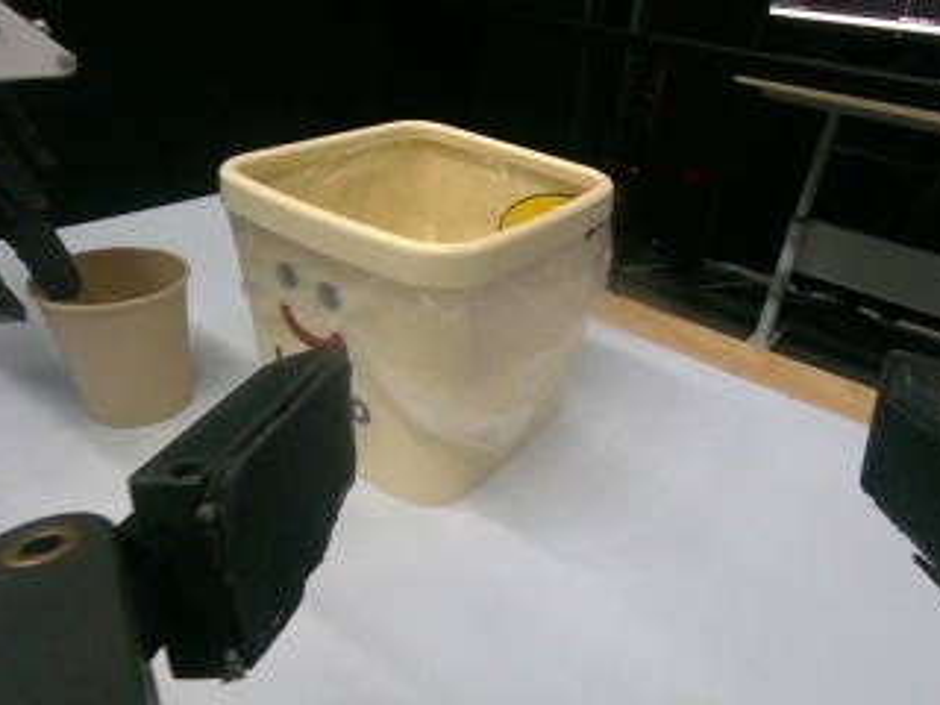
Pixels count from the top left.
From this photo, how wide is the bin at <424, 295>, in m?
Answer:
0.189m
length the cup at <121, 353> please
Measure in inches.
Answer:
3.9in
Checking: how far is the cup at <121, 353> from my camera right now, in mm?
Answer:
325mm
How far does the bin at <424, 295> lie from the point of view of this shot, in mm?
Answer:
259mm
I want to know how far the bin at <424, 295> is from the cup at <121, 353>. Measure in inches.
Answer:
7.2in
